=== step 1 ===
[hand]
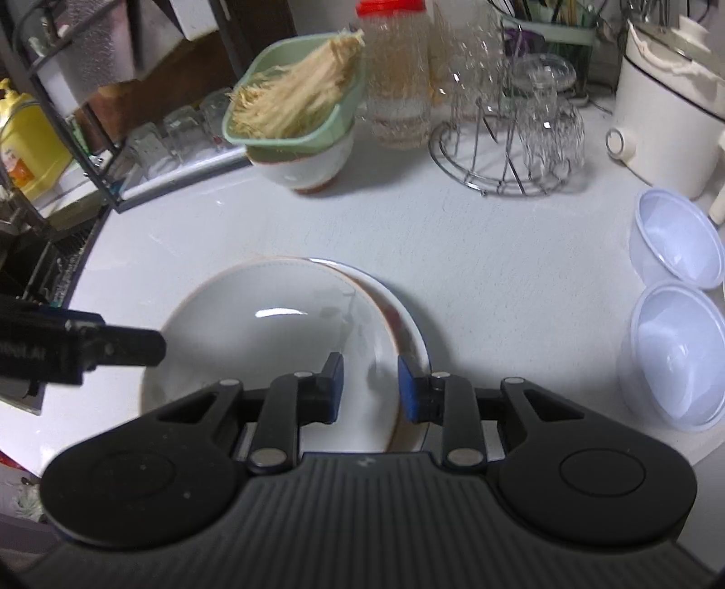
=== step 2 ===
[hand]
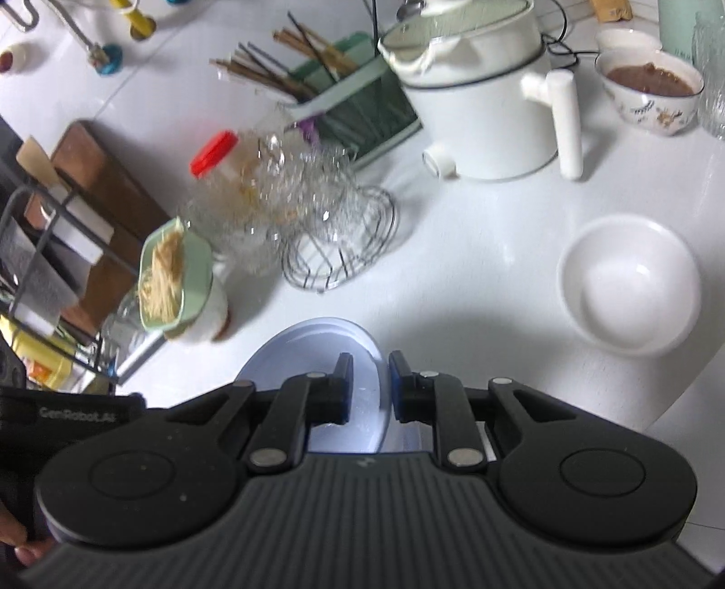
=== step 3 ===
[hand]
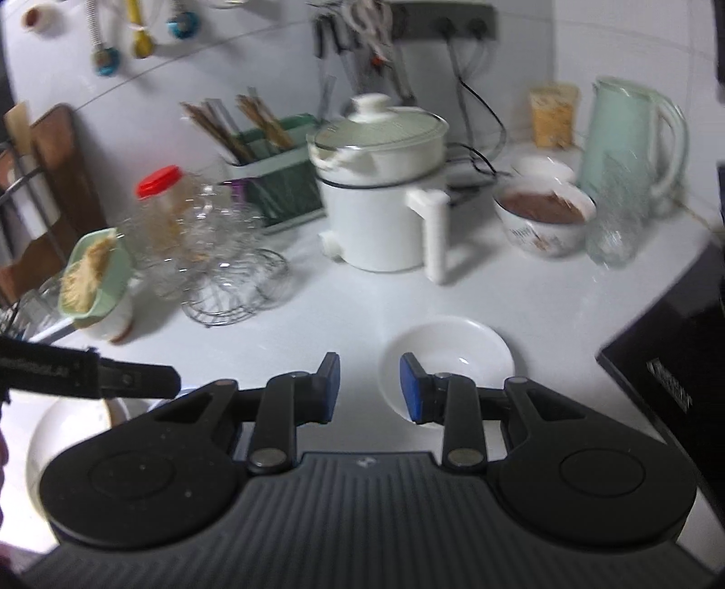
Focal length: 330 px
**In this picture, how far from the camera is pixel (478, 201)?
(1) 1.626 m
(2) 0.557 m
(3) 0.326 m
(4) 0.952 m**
2

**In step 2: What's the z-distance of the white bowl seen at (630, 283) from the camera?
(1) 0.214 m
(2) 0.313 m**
1

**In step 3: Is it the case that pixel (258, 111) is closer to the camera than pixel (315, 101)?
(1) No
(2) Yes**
2

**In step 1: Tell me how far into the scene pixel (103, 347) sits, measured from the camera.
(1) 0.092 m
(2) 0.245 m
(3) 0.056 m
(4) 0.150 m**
1

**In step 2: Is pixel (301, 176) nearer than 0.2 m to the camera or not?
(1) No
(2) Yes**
1

